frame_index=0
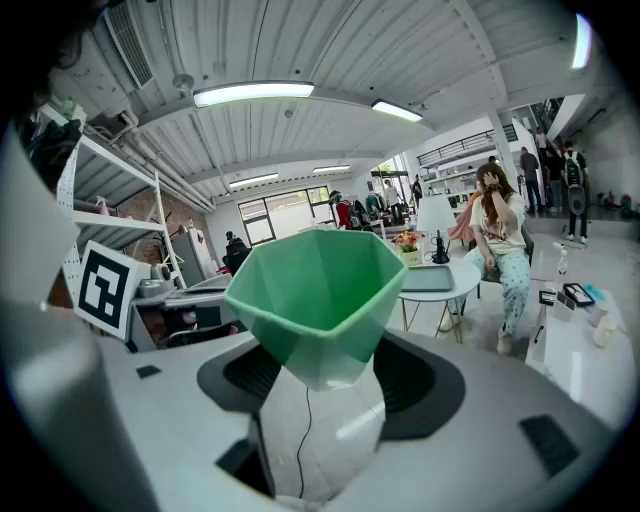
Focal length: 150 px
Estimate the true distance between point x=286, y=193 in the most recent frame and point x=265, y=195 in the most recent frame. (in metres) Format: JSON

{"result_m": 0.71}

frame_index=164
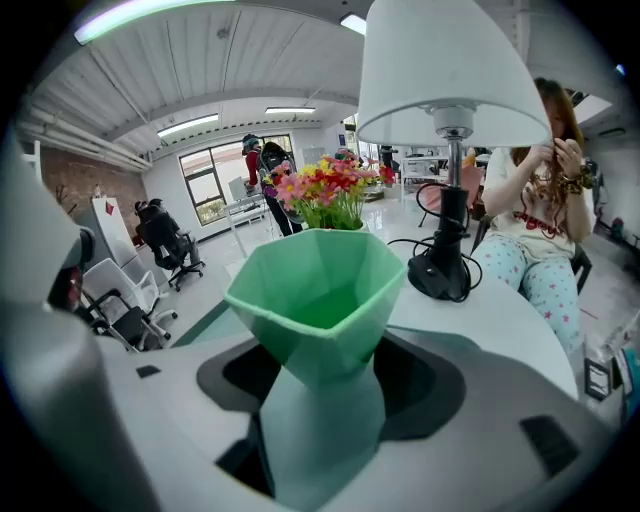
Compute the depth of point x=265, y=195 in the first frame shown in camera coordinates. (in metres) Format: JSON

{"result_m": 4.65}

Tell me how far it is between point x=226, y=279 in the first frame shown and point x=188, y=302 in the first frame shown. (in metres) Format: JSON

{"result_m": 1.46}

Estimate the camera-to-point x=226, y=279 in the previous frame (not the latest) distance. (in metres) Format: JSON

{"result_m": 1.31}

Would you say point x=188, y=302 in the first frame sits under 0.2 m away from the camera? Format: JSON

{"result": true}

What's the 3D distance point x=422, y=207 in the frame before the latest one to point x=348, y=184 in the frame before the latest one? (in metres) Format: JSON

{"result_m": 5.49}

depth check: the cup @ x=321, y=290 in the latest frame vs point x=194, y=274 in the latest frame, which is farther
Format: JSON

{"result": "point x=194, y=274 in the latest frame"}

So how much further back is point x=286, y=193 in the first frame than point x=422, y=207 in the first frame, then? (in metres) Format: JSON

{"result_m": 4.20}

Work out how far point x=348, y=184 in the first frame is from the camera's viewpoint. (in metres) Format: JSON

{"result_m": 5.54}

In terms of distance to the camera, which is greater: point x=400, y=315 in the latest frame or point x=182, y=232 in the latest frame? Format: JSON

{"result": "point x=182, y=232 in the latest frame"}

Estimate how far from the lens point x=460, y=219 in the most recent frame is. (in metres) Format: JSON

{"result_m": 0.14}

